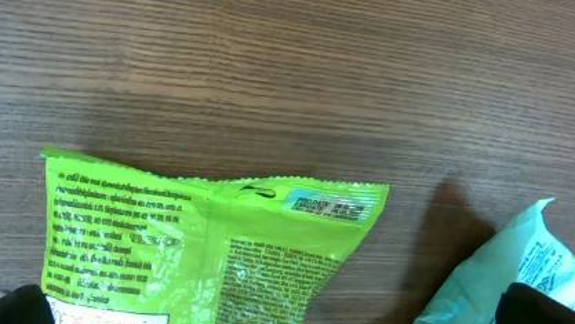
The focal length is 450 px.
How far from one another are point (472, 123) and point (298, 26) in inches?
4.33

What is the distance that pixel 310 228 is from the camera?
0.197 meters

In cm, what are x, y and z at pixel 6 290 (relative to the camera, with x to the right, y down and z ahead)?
(-12.1, 5.5, 18.9)

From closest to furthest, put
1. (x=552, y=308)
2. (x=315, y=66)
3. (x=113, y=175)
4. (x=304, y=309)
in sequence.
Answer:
(x=552, y=308)
(x=113, y=175)
(x=304, y=309)
(x=315, y=66)

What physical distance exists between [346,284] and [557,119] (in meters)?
0.157

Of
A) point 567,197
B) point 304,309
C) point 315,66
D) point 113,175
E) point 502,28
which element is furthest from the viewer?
point 567,197

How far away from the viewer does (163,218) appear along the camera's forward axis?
0.578 ft

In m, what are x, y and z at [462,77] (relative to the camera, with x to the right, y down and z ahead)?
(0.095, -0.046, 0.243)

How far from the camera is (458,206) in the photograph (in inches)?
9.78

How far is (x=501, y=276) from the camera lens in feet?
0.718

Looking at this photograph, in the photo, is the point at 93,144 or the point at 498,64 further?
the point at 498,64

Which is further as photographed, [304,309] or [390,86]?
[390,86]

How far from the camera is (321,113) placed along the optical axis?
8.75 inches

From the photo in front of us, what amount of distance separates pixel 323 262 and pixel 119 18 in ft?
0.461

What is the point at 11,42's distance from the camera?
0.183 metres

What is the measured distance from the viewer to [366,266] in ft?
0.775

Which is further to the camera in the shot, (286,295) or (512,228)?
(512,228)

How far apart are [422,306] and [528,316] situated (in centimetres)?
17.2

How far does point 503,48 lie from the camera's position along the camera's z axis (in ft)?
0.816

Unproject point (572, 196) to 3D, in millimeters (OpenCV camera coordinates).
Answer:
(170, 21, 270)

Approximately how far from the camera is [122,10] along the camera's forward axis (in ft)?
0.635

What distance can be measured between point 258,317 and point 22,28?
0.156 metres

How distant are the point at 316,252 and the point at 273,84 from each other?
0.081m
